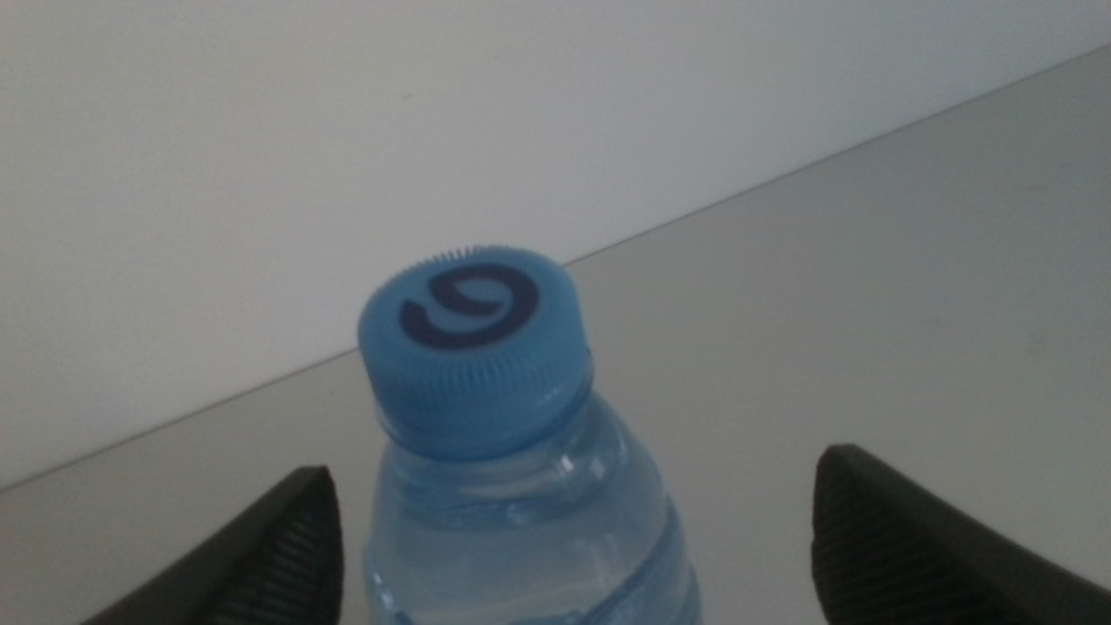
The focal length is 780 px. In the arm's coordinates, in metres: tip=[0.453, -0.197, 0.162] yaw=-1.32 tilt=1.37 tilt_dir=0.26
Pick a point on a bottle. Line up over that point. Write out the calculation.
Bottle: at (526, 532)
Spot straight below the gripper: below the picture
Offset right in the picture ≈ -0.028 m
Offset up in the picture ≈ 0.109 m
Picture right, in the arm's axes = (cos(yaw), sin(yaw)) = (cos(-1.32), sin(-1.32)) = (0.248, -0.969)
Picture up, in the arm's axes = (-sin(yaw), cos(yaw)) = (0.969, 0.248)
Move = offset right * picture right + offset up * picture up = -0.028 * (0.248, -0.969) + 0.109 * (0.969, 0.248) = (0.099, 0.054) m
New position = tip + move = (0.453, -0.197) + (0.099, 0.054) = (0.552, -0.143) m
Distance to move = sqrt(0.099^2 + 0.054^2) = 0.113 m
Lined up to begin with (within 0.02 m)? 0.113 >= 0.02, so no
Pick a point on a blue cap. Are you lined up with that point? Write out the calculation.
Blue cap: at (473, 339)
Spot straight below the gripper: below the picture
Offset right in the picture ≈ -0.052 m
Offset up in the picture ≈ 0.213 m
Picture right, in the arm's axes = (cos(yaw), sin(yaw)) = (cos(-1.32), sin(-1.32)) = (0.248, -0.969)
Picture up, in the arm's axes = (-sin(yaw), cos(yaw)) = (0.969, 0.248)
Move = offset right * picture right + offset up * picture up = -0.052 * (0.248, -0.969) + 0.213 * (0.969, 0.248) = (0.194, 0.103) m
New position = tip + move = (0.453, -0.197) + (0.194, 0.103) = (0.647, -0.094) m
Distance to move = sqrt(0.194^2 + 0.103^2) = 0.220 m
Lined up (within 0.02 m)? 0.220 >= 0.02, so no
